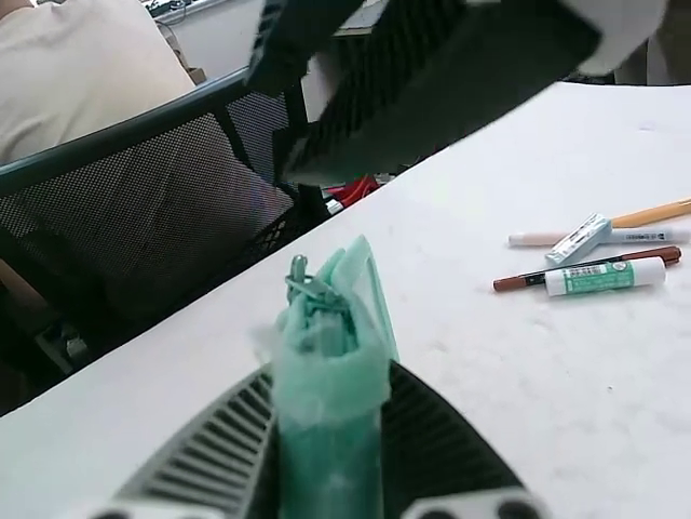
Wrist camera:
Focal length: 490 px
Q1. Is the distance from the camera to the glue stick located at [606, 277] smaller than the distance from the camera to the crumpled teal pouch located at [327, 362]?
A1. no

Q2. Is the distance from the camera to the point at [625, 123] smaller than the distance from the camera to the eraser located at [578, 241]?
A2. no

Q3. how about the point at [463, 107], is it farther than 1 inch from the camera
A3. yes

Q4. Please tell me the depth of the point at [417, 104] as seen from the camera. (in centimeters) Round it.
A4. 9 centimeters

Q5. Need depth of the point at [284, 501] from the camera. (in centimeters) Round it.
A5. 10 centimeters

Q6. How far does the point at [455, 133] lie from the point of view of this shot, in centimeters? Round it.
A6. 9 centimeters

